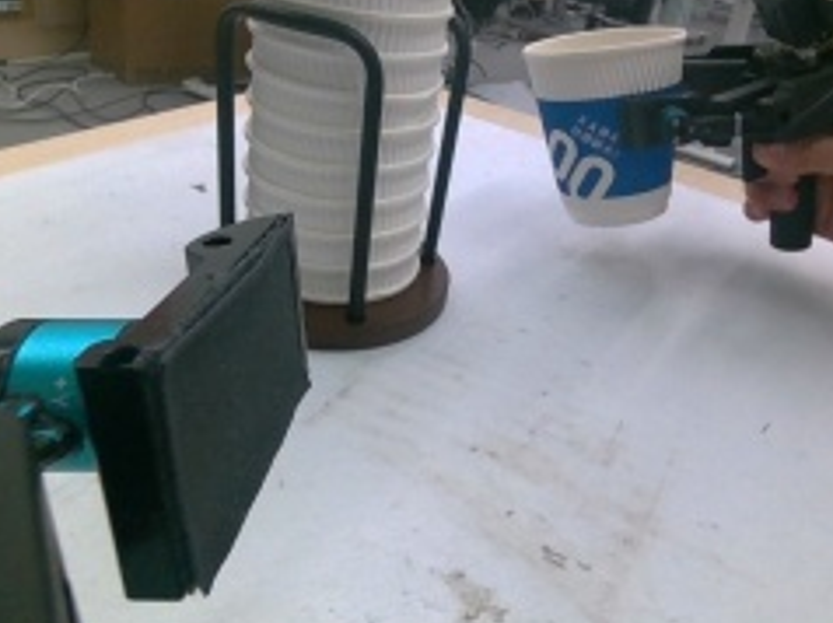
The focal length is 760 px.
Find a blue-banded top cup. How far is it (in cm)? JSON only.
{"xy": [600, 68], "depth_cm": 36.7}
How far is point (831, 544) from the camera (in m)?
0.261
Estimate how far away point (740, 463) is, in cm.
29.2
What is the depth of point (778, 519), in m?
0.267
